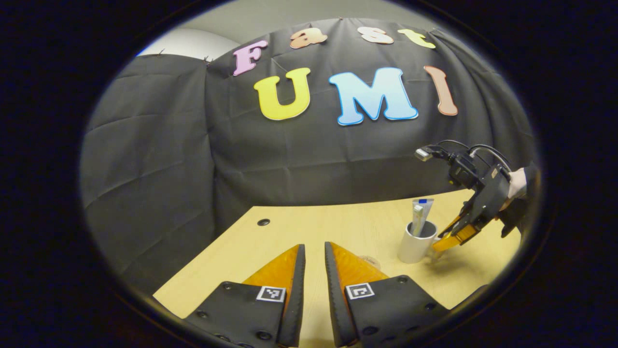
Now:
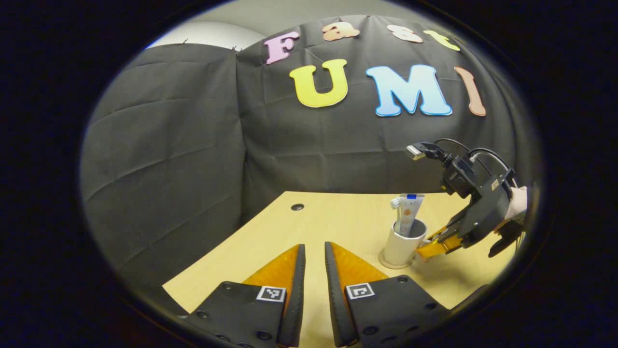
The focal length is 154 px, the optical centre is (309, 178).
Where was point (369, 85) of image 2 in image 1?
[332, 93]
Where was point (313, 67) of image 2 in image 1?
[276, 78]
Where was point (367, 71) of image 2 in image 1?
[330, 79]
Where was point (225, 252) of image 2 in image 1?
[198, 268]
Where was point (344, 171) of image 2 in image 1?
[309, 183]
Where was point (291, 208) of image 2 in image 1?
[258, 223]
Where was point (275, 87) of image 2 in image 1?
[240, 100]
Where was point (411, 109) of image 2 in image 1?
[374, 115]
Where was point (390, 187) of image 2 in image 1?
[354, 197]
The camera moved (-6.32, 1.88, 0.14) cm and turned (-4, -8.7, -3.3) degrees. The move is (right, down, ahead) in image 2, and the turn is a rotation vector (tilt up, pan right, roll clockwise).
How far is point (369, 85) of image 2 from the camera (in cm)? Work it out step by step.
Same point in image 1: (332, 93)
Lens distortion: too large to triangulate
Depth by eye ≈ 58.7 cm
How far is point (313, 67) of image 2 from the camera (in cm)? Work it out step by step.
Same point in image 1: (276, 78)
Lens distortion: too large to triangulate
Depth by eye ≈ 65.3 cm
